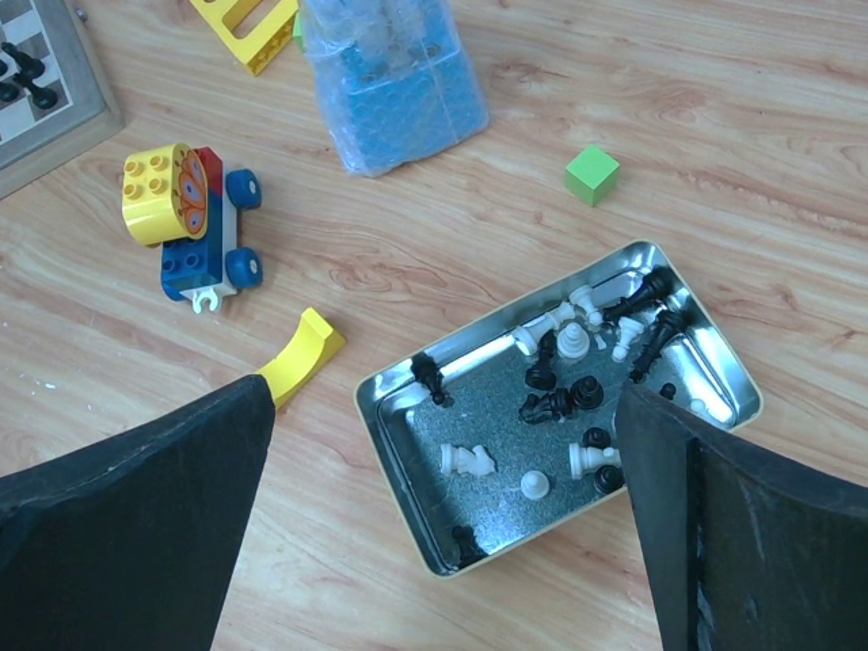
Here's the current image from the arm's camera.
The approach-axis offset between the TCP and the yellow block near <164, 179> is 200 mm.
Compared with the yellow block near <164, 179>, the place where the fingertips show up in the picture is lower.
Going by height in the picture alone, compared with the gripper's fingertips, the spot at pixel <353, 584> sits lower.
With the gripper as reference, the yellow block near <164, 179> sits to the left.
